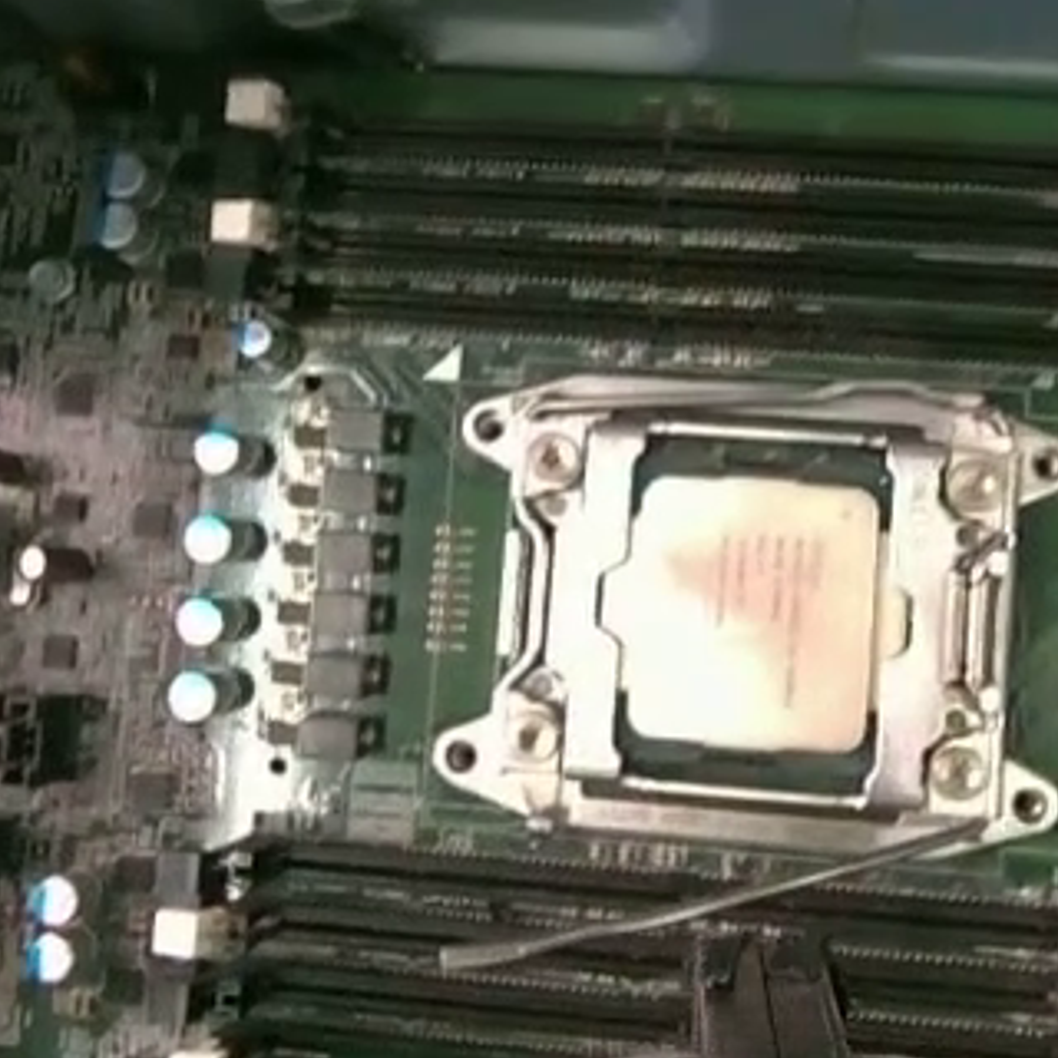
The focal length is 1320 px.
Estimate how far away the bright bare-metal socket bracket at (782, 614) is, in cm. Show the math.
True size ~ 8.2 cm
Edge pixels: (504, 601), (1009, 625)
Size in the image = sqrt((1009 - 504)**2 + (625 - 601)**2) = 506 px
Distance = focal length * true size / size in the image = 1320 * 8.2 / 506 = 21.4 cm
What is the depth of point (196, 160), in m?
0.233
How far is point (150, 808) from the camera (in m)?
0.223
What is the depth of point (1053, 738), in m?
0.215
